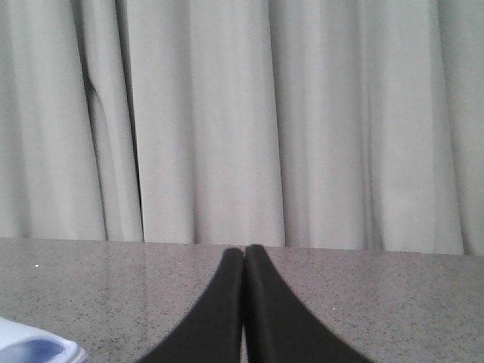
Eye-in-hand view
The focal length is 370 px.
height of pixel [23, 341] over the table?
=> 8.3 cm.
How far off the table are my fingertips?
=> 18.6 cm.
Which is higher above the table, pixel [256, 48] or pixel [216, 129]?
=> Pixel [256, 48].
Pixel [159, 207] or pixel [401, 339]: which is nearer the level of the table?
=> Pixel [401, 339].
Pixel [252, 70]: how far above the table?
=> 30.3 cm.
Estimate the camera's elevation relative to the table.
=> 23.7 cm.
